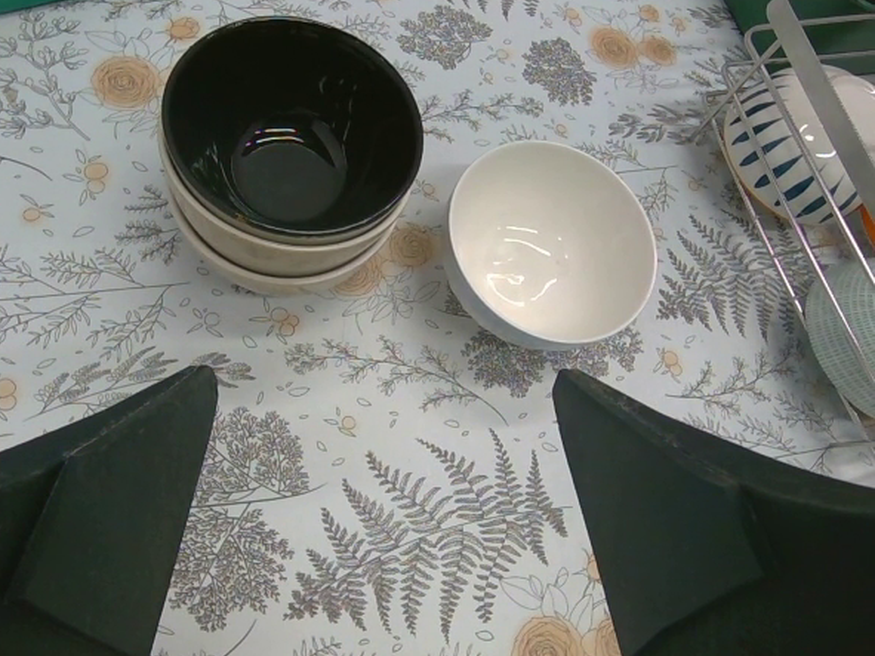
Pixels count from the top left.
- Give the straight-line distance between the white bowl near (x=551, y=255) and the tool tip. In centimetres, please. Answer in JSON.
- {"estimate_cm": 22.5}
- What is the projected distance from the fingertips to the beige bowl near (x=258, y=283) along the approach direction? In centimetres, please. Answer in JSON.
- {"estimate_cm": 10.2}
- Is the dark bowl near (x=293, y=132) within a radius of 40 centimetres around the gripper fingertips? Answer in JSON.
- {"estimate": true}
- Along the approach direction, how far is the dish rack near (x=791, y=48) past the fingertips? In centimetres, please. Answer in JSON.
- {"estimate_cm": 24.6}
- Left/right offset of the beige bowl near (x=258, y=283) with respect to the end effector? In centimetres, please. Answer in JSON. Count right as positive.
- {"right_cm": -6.1}
